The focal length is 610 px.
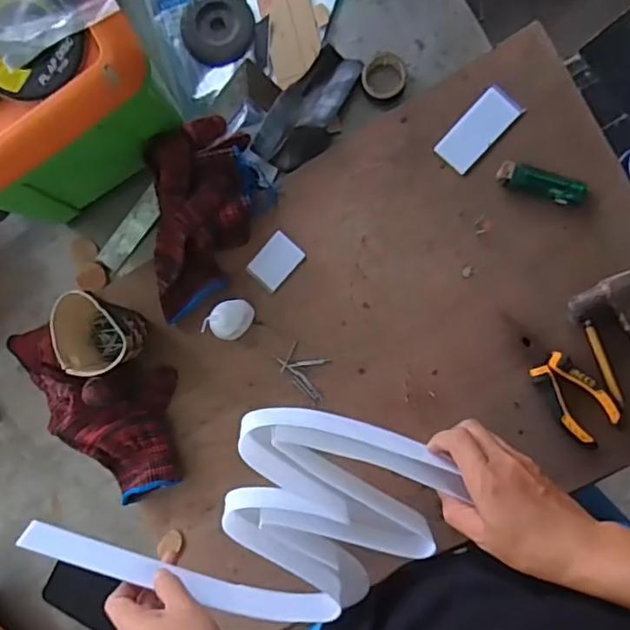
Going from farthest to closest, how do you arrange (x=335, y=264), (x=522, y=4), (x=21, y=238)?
1. (x=522, y=4)
2. (x=21, y=238)
3. (x=335, y=264)

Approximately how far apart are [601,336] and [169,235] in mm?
437

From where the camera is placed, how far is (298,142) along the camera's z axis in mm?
638

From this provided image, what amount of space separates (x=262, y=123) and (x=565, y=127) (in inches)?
11.55

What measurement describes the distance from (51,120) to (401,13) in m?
0.369

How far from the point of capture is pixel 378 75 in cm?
65.0

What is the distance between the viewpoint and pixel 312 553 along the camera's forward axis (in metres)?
0.542

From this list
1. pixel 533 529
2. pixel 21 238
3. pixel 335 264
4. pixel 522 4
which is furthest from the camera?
pixel 522 4

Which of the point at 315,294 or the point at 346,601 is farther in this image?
the point at 315,294

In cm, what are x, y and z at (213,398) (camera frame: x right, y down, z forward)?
(-11.0, 9.1, 64.0)

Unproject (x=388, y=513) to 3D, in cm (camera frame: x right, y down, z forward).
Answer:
(6.6, 17.9, 53.4)

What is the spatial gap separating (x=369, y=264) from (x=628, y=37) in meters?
0.471

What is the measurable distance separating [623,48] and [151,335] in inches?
26.65

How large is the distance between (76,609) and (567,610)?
20.57 inches

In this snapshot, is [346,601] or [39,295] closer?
[346,601]

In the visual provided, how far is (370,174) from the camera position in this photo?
63.4 cm

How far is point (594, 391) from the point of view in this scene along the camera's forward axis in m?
0.590

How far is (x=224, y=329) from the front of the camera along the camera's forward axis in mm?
583

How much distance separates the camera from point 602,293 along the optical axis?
1.908ft

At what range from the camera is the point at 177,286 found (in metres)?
0.629

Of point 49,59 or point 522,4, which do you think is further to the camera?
point 522,4

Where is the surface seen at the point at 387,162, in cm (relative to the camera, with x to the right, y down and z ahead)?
(7.0, -15.0, 63.3)

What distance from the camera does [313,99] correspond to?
63.7 cm
